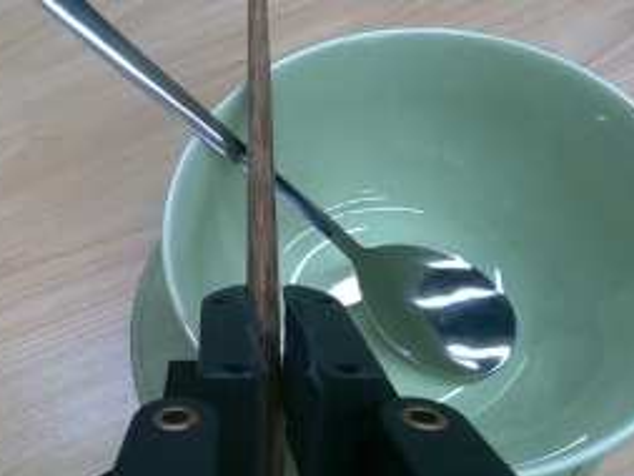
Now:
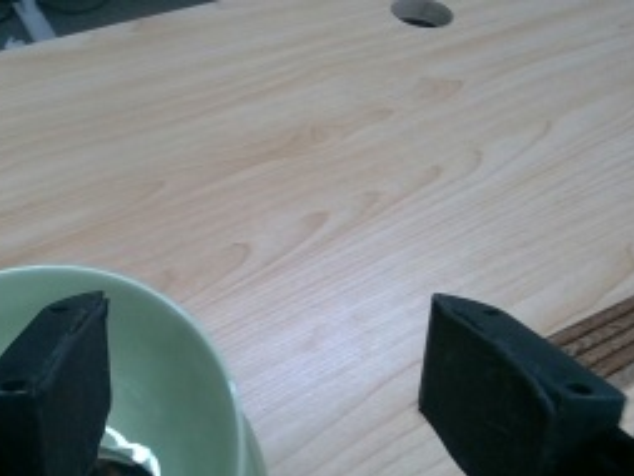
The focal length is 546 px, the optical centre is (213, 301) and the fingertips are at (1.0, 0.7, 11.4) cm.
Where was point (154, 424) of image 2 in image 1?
[487, 238]
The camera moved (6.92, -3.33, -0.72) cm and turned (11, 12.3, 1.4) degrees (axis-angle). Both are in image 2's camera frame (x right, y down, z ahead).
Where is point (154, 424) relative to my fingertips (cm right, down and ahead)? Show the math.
In image 1: (487, 238)
Lens distortion: small
Corrected for the turn = (487, 238) rotated by (-11, -12.3, -1.4) degrees = (351, 340)
Shift in x = 351 - 154 = 197 px
Pixels from centre = 351 - 213 = 138 px
Depth = (focal length * move right - pixels from centre * move ahead) / shift = (546 * 6.92 - 138 * (-0.72)) / 197 = (3778.32 - (-99.36)) / 197 = 3877.68 / 197 = 19.7 cm
Right of the camera = (x - centre x) * depth / focal length = (154 - 213) * 19.7 / 546 = -2.1 cm
Down from the camera = (y - centre y) * depth / focal length = (424 - 301) * 19.7 / 546 = 4.4 cm
From the fingertips = (right, down, depth) - fingertips = (-2.1, 4.4, 19.7) - (1.0, 0.7, 11.4) = (-3.1, 3.7, 8.3) cm
Between the fingers? no
